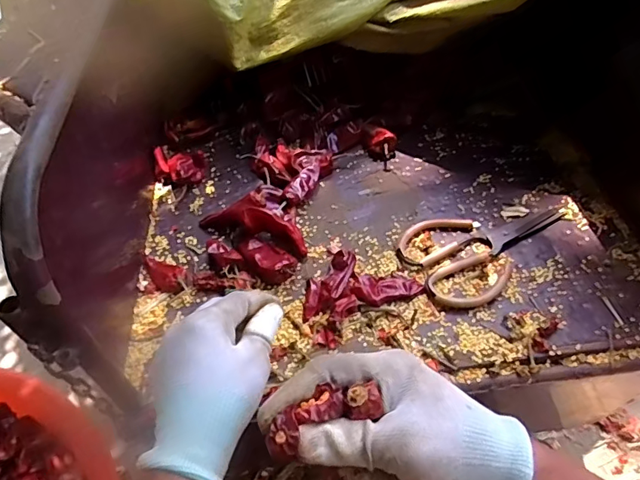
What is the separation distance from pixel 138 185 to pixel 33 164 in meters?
0.315

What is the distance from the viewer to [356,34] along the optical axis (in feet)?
1.979

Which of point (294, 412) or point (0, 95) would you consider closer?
point (294, 412)

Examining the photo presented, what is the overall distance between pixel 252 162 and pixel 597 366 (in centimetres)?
45.0

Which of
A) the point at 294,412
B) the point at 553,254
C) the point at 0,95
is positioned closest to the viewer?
the point at 294,412

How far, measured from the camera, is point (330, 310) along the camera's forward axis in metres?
0.466

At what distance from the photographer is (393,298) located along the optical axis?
1.535 feet

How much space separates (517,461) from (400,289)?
0.813ft

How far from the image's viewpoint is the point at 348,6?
577 mm

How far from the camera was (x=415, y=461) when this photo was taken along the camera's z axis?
0.769ft

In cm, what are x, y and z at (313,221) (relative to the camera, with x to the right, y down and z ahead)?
(-0.7, -2.1, 55.5)

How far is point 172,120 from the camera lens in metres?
0.659

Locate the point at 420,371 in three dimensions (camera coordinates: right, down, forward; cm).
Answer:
(5.6, 7.3, 26.4)

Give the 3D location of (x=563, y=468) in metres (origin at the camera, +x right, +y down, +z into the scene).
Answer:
(0.124, 0.117, 0.241)

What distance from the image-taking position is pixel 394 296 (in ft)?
1.541

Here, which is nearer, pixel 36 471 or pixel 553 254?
pixel 553 254

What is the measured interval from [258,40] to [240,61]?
34 millimetres

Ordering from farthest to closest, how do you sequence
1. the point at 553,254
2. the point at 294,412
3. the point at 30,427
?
the point at 30,427
the point at 553,254
the point at 294,412

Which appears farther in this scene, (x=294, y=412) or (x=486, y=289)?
(x=486, y=289)

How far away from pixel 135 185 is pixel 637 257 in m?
0.585

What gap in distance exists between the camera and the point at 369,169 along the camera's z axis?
0.611 metres

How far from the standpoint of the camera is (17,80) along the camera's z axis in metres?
0.366

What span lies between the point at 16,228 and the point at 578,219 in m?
0.534
